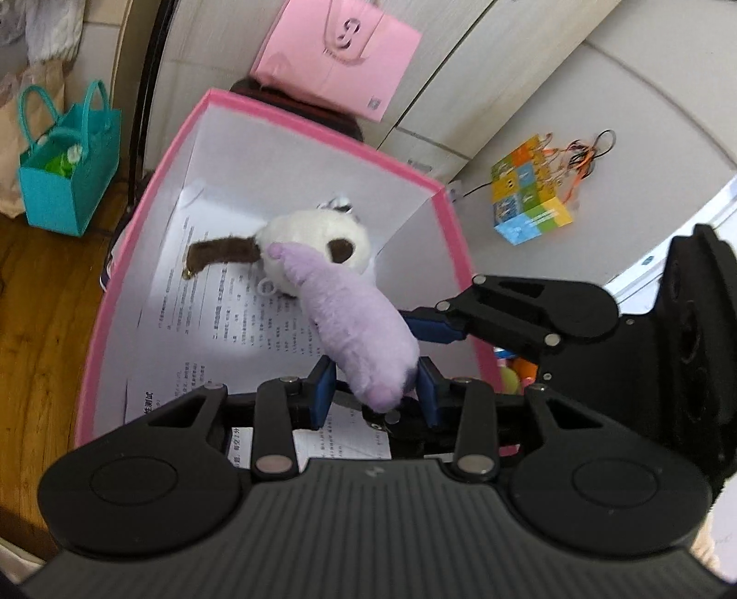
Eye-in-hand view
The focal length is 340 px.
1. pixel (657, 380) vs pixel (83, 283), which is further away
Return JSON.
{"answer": "pixel (83, 283)"}
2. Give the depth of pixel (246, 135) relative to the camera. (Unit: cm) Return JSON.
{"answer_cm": 22.0}
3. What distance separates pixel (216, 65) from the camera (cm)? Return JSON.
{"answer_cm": 66.0}
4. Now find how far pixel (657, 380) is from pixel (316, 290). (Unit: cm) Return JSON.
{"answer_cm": 16.6}
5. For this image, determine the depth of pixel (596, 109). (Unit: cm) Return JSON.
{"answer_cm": 74.8}
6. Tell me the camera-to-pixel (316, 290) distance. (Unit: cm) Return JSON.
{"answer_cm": 16.3}
